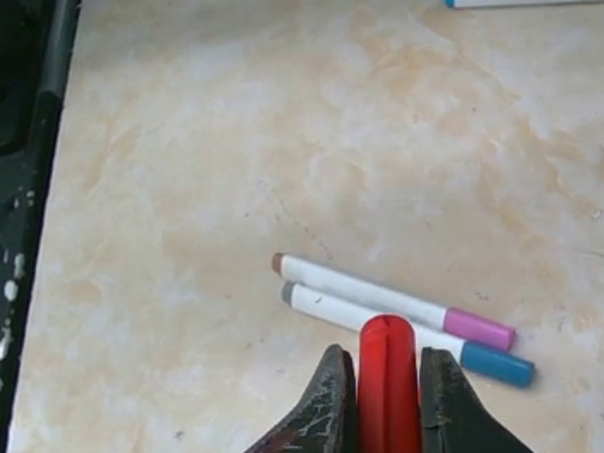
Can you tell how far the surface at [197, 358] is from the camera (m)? Roughly 0.359 meters.
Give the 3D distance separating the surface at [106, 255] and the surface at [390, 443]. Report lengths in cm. I'd say 31.9 centimeters.
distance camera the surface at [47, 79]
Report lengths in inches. Its depth is about 19.9 inches.
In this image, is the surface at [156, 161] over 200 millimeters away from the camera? Yep.
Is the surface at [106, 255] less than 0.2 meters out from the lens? Nope.
